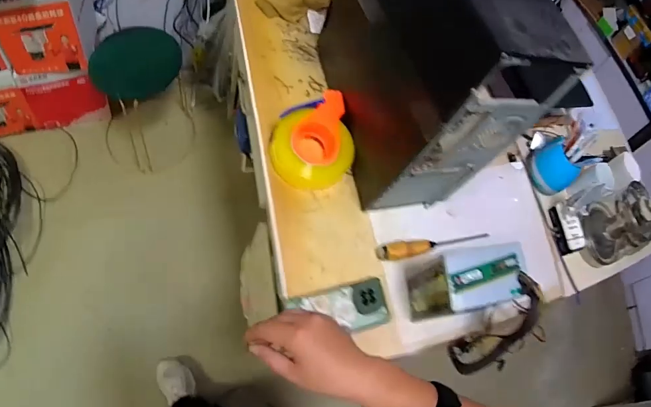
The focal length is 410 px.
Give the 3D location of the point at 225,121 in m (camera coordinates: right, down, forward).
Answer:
(-0.381, -0.314, 1.516)

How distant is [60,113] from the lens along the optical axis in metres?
1.244

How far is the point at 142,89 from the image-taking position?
1084 millimetres

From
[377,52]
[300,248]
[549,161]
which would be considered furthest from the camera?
[549,161]

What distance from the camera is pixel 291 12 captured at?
80.8 cm

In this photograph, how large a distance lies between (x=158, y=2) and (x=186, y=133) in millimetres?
501

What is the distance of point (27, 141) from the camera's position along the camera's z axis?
1.237 m

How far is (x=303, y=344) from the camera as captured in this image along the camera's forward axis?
34.8 centimetres

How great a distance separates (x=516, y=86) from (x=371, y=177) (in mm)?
425

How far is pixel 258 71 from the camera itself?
76.0 cm

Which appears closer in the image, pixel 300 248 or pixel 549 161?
pixel 300 248

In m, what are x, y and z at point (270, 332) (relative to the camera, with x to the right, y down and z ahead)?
(-0.048, 0.121, 0.368)

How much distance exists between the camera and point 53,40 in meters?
0.889

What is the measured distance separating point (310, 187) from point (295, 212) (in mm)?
54

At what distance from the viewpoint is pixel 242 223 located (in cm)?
139.7

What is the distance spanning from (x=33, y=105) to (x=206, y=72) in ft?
2.122

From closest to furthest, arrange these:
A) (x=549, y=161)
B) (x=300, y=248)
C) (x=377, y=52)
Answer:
1. (x=377, y=52)
2. (x=300, y=248)
3. (x=549, y=161)

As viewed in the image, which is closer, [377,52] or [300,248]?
[377,52]

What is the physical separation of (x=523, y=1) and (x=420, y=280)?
0.421m

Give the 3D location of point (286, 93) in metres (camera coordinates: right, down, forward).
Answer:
(-0.071, -0.208, 0.753)

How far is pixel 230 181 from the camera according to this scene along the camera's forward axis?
4.761ft

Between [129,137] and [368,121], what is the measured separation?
3.428 feet
